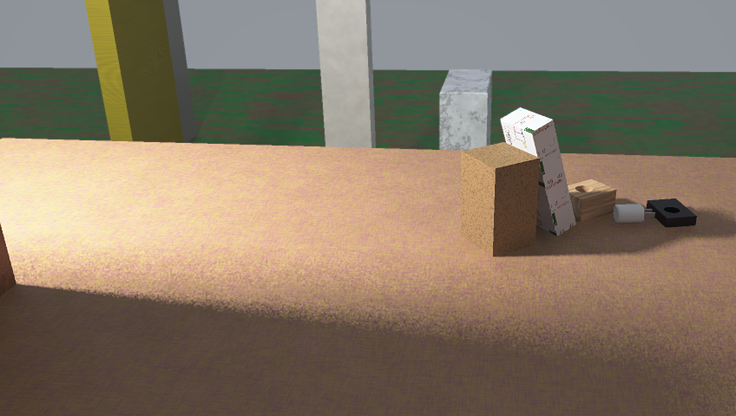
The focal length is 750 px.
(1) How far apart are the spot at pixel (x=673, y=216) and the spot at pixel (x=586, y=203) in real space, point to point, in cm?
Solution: 12.0 cm
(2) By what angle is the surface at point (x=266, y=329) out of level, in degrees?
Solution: 0°
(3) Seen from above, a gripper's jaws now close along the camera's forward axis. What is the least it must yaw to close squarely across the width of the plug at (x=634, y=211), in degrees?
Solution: 1°
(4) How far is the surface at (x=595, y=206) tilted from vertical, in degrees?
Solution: 0°
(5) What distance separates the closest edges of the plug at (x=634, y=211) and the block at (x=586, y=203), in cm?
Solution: 1.3 cm
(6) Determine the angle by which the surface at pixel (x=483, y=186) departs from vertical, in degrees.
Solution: 0°
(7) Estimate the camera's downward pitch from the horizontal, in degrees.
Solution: 24°
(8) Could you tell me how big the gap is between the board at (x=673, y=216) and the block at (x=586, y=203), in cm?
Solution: 4.9 cm
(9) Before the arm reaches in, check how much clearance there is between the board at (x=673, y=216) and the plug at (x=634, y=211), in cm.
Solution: 0.6 cm
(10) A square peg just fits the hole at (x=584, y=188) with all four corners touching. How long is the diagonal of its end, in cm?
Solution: 2.6 cm
